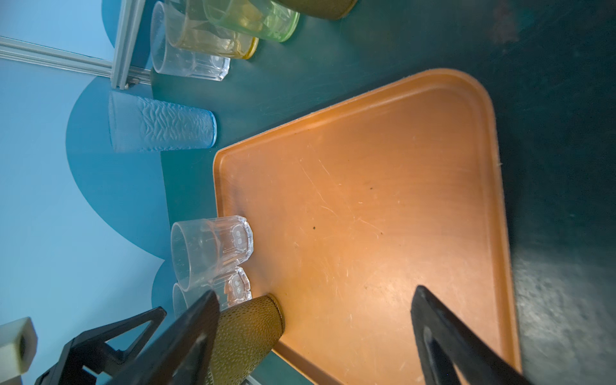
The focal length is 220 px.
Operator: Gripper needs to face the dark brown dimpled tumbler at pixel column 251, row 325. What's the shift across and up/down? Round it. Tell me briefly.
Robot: It needs 0.07 meters to the left and 0.17 meters down.
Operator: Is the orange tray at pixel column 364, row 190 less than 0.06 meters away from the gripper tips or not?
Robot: No.
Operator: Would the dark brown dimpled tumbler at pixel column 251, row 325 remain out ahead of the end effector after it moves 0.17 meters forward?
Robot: No.
